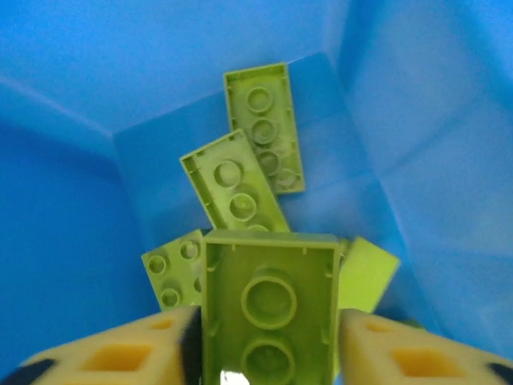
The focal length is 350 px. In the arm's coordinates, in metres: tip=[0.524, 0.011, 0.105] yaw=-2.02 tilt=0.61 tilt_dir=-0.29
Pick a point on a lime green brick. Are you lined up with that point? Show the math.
Lime green brick: at (267, 306)
Where the gripper would land if lowered straight down: (270, 324)
Error right in the image ≈ 0.000 m
Error up in the image ≈ 0.007 m
Image right, in the arm's axes = (cos(yaw), sin(yaw)) = (cos(-2.02), sin(-2.02)) = (-0.434, -0.901)
Image up, in the arm's axes = (-sin(yaw), cos(yaw)) = (0.901, -0.434)
Move = error right × image right + error up × image up = 0.000 × (-0.434, -0.901) + 0.007 × (0.901, -0.434) = (0.006, -0.003) m
Target = tip + move = (0.524, 0.011) + (0.006, -0.003) = (0.530, 0.008) m
Distance to move = √(0.006² + (-0.003)²) = 0.007 m
Lined up (within 0.02 m)? 0.007 < 0.02, so yes
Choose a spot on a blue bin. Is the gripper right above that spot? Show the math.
Blue bin: at (62, 209)
Where the gripper would land if lowered straight down: (270, 324)
Error right in the image ≈ -0.083 m
Error up in the image ≈ 0.033 m
Image right, in the arm's axes = (cos(yaw), sin(yaw)) = (cos(-2.02), sin(-2.02)) = (-0.434, -0.901)
Image up, in the arm's axes = (-sin(yaw), cos(yaw)) = (0.901, -0.434)
Move = error right × image right + error up × image up = -0.083 × (-0.434, -0.901) + 0.033 × (0.901, -0.434) = (0.066, 0.060) m
Target = tip + move = (0.524, 0.011) + (0.066, 0.060) = (0.590, 0.071) m
Distance to move = √(0.066² + 0.060²) = 0.089 m
Lined up (within 0.02 m)? 0.089 ≥ 0.02, so no
